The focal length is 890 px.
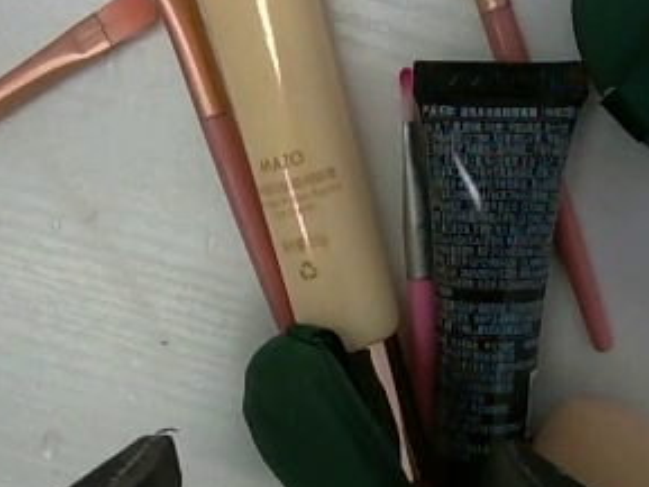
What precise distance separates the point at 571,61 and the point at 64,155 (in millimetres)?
95

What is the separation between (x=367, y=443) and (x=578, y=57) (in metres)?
0.077

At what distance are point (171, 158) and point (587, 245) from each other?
0.080 m

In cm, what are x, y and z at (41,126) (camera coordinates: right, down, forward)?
(-5.4, -2.2, 17.3)

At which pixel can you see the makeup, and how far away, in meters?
(481,247), 0.151 meters

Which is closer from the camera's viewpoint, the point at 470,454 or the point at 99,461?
the point at 470,454

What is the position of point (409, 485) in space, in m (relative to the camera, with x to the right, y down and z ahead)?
(0.016, 0.044, 0.157)

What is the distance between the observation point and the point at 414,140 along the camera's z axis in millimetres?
160

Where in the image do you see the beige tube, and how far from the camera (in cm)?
[257, 68], 15.4 cm

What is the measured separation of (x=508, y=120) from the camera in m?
0.151

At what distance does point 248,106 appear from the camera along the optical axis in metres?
0.155

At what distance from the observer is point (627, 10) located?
0.146m

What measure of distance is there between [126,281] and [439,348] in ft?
0.208

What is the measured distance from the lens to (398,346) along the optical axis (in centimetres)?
16.3

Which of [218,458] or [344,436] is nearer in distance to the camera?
[344,436]

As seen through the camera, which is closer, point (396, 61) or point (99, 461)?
point (396, 61)

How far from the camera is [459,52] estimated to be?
161mm

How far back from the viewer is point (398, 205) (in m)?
0.168

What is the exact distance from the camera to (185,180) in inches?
6.75
